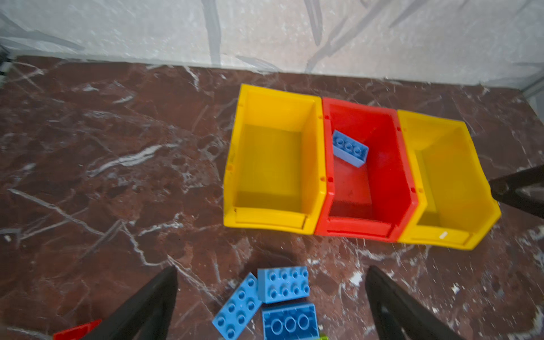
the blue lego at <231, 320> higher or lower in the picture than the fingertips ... lower
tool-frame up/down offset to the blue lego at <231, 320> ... down by 16 centimeters
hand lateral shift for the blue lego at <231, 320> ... left by 4 centimeters
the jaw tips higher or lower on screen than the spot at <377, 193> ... lower
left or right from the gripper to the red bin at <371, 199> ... right
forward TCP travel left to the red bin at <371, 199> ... 20 centimeters
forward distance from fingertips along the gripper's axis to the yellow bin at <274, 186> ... 20 centimeters
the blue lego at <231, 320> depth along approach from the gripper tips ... 6 centimeters
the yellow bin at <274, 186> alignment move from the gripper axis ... right by 1 centimeter, down by 7 centimeters
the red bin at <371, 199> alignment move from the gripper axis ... right by 17 centimeters and down by 10 centimeters
